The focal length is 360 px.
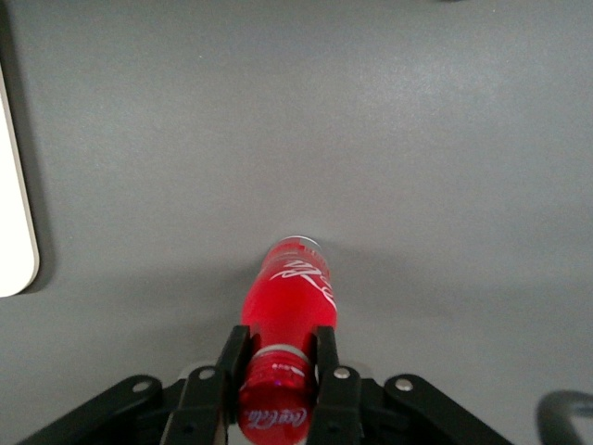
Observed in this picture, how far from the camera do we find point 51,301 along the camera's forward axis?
310 mm

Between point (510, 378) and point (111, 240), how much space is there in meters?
0.36

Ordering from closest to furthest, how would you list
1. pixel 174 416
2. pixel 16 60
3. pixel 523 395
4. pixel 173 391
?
pixel 174 416 → pixel 173 391 → pixel 16 60 → pixel 523 395

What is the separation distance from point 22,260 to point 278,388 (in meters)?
0.30

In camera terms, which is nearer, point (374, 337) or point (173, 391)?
point (173, 391)

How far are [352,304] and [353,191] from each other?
0.315ft

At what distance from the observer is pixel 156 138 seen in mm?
290

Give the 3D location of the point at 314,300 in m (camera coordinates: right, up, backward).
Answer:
(0.006, -0.036, -0.164)

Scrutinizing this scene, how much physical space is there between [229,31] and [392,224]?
0.663 ft

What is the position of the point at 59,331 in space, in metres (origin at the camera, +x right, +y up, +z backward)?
(-0.214, -0.096, -0.314)

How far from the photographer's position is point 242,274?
0.30 meters

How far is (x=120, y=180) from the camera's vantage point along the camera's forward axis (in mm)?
295

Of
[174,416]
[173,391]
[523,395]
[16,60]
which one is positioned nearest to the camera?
[174,416]

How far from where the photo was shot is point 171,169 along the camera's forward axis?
11.55 inches

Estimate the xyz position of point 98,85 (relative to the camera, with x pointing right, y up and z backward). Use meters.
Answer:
(-0.163, 0.111, -0.286)

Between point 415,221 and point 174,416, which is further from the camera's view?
point 415,221

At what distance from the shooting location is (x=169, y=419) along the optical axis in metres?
0.08

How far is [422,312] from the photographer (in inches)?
11.95

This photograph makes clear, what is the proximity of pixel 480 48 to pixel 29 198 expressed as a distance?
0.39 meters

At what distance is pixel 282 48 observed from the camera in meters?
0.28

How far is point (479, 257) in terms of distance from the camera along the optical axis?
296 millimetres

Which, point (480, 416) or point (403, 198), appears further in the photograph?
point (480, 416)

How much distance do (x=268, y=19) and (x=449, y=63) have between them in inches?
5.75
